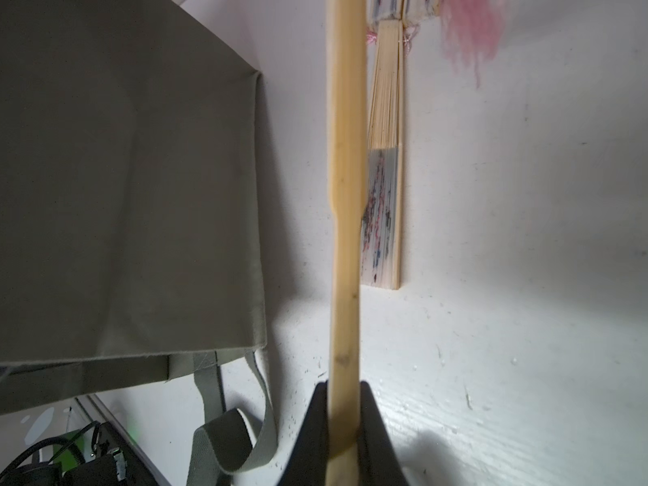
Give me the depth of the spot at pixel column 231, row 397. Answer in mm.
around 319 millimetres
Does the spot at pixel column 41, row 301 or the spot at pixel column 116, row 287 sit farther from the camera?
the spot at pixel column 116, row 287
The spot at pixel column 190, row 305 closer than 330 millimetres to the lens? (Y/N)
Y
How much depth separates the spot at pixel column 355, row 192 from the spot at pixel column 544, row 251 in mm?
around 85 millimetres
Determine whether the spot at pixel column 129, row 238 is located at a distance greater than 100 millimetres from the camera. (Y/N)
Y
what's the real distance the spot at pixel column 190, row 305 to the spot at pixel column 41, row 301
Answer in mm.
around 74 millimetres
